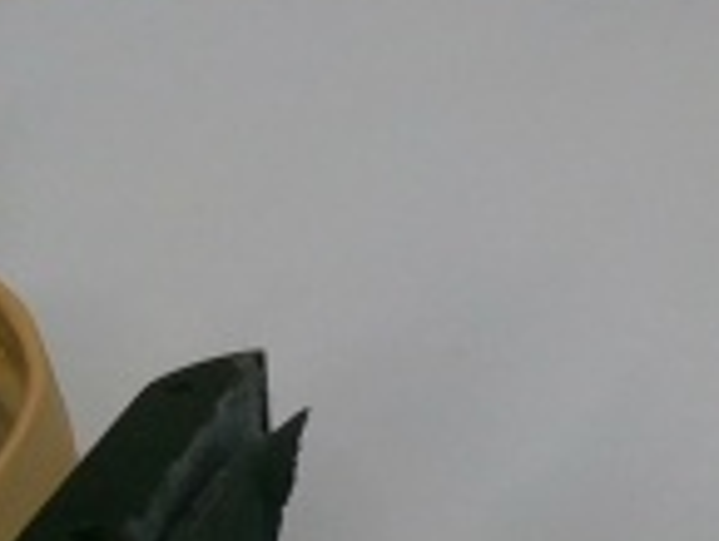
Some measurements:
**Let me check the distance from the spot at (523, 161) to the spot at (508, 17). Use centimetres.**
7.2

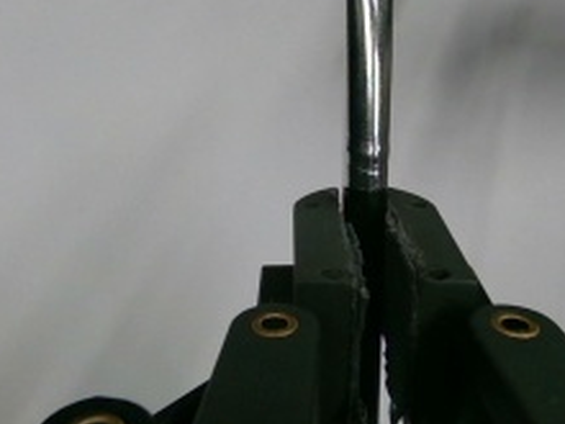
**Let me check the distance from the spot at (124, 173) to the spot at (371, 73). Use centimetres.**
20.0

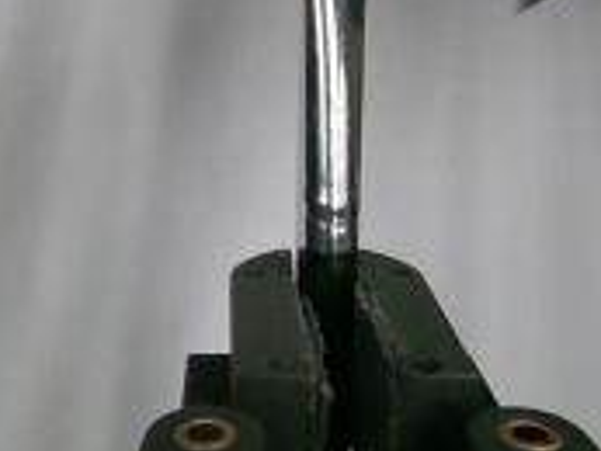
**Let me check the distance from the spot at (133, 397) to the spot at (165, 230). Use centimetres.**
4.9

